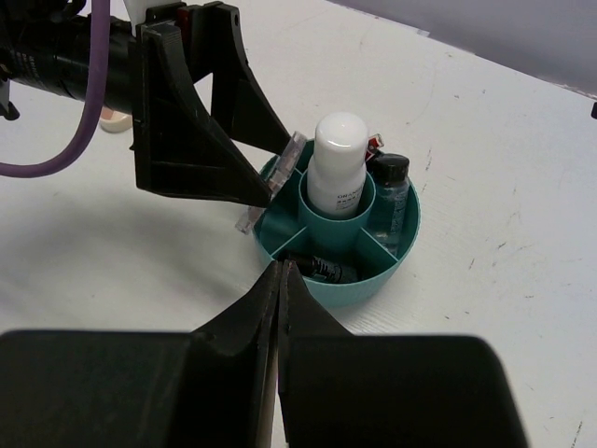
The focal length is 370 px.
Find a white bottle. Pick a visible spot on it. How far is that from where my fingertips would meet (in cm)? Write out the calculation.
Where the fingertips would meet: pixel (283, 270), depth ≈ 14.9 cm
White bottle: pixel (337, 173), depth ≈ 24.8 cm
Forward = object depth - fingertip depth = 24.8 - 14.9 = 9.9 cm
Right of the fingertips ≈ 3.2 cm
Down from the fingertips ≈ -5.5 cm
Straight-line distance = sqrt(forward^2 + right^2 + down^2) = sqrt(9.9^2 + 3.2^2 + (-5.5)^2) = 11.8 cm
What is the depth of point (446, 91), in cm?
50.9
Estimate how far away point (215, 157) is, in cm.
23.0
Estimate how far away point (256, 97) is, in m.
0.291
